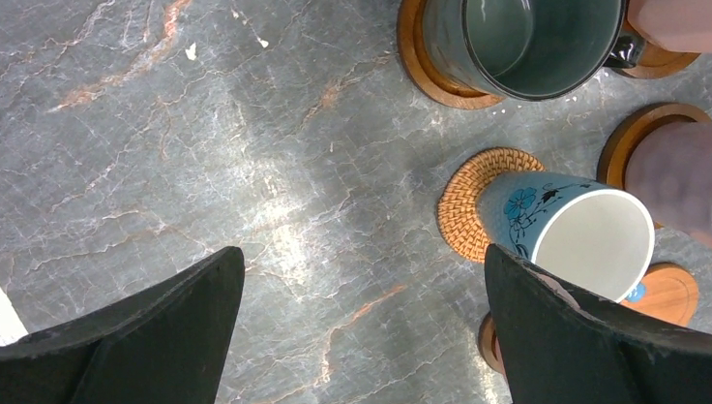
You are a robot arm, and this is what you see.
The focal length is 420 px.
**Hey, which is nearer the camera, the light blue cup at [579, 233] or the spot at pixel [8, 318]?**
the light blue cup at [579, 233]

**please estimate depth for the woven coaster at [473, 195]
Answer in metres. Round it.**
0.33 m

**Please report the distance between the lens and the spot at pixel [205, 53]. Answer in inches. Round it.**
11 in

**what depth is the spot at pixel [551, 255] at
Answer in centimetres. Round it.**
28 cm

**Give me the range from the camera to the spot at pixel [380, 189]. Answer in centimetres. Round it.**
33 cm

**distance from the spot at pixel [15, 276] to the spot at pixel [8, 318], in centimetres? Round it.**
4 cm

